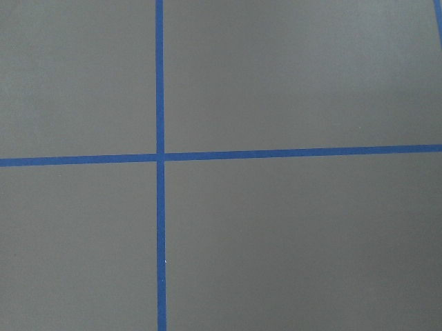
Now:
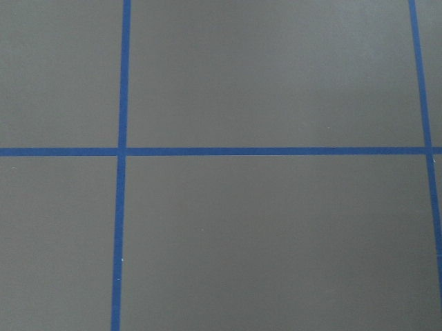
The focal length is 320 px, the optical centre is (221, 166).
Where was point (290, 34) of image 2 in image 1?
[318, 38]
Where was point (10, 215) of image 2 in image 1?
[57, 221]
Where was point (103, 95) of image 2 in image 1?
[141, 104]
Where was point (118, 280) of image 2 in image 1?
[162, 281]
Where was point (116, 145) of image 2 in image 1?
[155, 151]
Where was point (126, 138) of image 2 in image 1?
[164, 144]
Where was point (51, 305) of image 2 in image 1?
[99, 307]
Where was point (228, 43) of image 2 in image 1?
[258, 49]
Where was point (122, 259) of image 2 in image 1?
[165, 261]
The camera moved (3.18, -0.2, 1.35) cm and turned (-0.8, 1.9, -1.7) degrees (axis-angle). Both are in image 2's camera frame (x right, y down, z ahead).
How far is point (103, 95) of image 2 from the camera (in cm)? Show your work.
Same point in image 1: (141, 104)
Lens distortion: small
Without the rotation = (141, 104) rotated by (0.8, -1.9, 1.7) degrees = (131, 96)
Parallax in x = 131 - 103 = 28 px
Pixels from centre = 131 - 221 = -90 px
Depth = (focal length × move right - pixels from centre × move ahead) / parallax = (320 × 3.18 - (-90) × 1.35) / 28 = (1017.6 - (-121.5)) / 28 = 1139.1 / 28 = 40.7 cm
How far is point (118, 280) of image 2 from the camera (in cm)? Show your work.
Same point in image 1: (162, 281)
Lens distortion: small
Without the rotation = (162, 281) rotated by (0.8, -1.9, 1.7) degrees = (148, 275)
Parallax in x = 148 - 118 = 30 px
Pixels from centre = 148 - 221 = -73 px
Depth = (focal length × move right - pixels from centre × move ahead) / parallax = (320 × 3.18 - (-73) × 1.35) / 30 = (1017.6 - (-98.55)) / 30 = 1116.15 / 30 = 37.2 cm
